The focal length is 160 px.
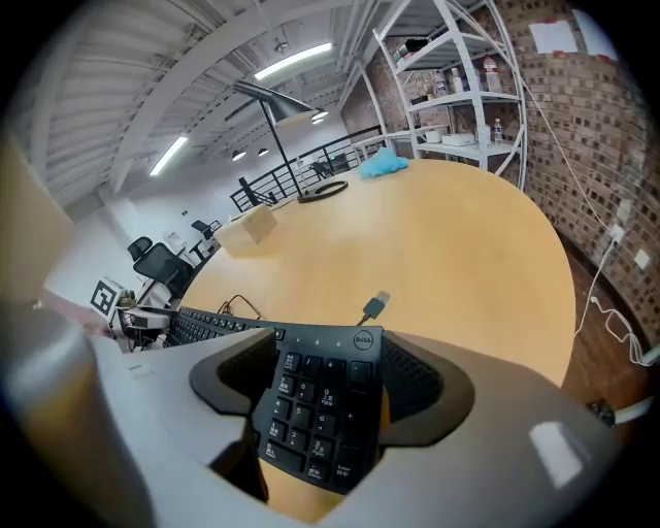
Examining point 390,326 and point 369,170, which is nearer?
point 390,326

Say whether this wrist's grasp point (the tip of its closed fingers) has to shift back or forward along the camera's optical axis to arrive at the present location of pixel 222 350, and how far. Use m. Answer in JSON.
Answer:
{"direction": "back", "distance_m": 0.050}

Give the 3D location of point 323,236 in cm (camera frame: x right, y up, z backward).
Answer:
(-1.7, 4.8, -31.0)

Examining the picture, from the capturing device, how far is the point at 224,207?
4.621m

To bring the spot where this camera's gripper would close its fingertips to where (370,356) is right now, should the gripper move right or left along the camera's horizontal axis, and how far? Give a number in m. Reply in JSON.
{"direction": "right", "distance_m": 0.033}

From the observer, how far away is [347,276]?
0.662 feet

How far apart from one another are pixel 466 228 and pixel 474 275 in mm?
86

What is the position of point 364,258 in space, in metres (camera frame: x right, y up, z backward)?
(0.046, 0.003, -0.216)

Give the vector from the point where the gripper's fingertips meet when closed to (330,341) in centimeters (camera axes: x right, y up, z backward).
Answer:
(0.6, -1.3, -1.0)

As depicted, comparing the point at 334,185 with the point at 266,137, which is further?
the point at 266,137

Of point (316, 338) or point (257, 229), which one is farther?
point (257, 229)

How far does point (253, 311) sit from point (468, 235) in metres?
0.327

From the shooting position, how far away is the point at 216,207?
433.2cm

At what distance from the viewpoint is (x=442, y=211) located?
0.220 metres

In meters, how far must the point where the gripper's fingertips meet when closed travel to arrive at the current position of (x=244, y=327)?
0.081

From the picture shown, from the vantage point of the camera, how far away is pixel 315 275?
229 mm

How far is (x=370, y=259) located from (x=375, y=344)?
0.424 ft

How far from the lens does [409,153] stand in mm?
2404

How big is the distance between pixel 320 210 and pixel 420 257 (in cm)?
32.0

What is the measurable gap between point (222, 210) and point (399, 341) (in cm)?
610.7

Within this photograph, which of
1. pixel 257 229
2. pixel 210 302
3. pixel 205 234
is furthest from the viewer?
pixel 205 234

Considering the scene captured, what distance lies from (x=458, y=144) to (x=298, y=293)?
1598 mm

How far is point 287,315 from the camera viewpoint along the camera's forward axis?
19.2 cm

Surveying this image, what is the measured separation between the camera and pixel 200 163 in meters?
3.622

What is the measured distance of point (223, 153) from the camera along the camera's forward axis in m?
4.301

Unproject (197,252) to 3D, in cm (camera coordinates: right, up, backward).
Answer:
(-156.8, 9.7, -148.6)

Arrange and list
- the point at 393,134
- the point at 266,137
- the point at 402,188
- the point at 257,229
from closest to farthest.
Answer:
the point at 402,188
the point at 257,229
the point at 393,134
the point at 266,137
